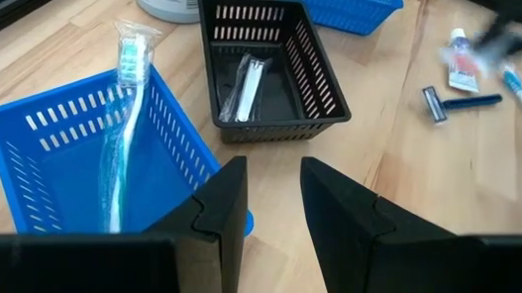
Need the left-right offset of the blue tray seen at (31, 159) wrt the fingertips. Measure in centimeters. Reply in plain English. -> The side-to-side move that centers the gripper on the blue tray seen at (31, 159) is 16.8 cm left.
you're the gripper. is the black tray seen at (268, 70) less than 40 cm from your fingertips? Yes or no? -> yes
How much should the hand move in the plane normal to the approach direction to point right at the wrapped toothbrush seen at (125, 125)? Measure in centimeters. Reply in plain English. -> The in-plane displacement from the gripper axis to the wrapped toothbrush seen at (125, 125) amounts to 9.4 cm left and 2.4 cm down.
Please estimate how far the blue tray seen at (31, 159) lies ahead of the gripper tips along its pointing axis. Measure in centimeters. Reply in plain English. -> The blue tray seen at (31, 159) lies ahead of the gripper tips, along the gripper axis, by 11.1 cm.
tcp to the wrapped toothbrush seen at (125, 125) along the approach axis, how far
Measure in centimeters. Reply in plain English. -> The approach depth from the fingertips to the wrapped toothbrush seen at (125, 125) is about 10.8 cm.
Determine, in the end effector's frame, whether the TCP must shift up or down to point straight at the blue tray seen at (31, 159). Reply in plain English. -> In the tool frame, the vertical direction toward the blue tray seen at (31, 159) is down.
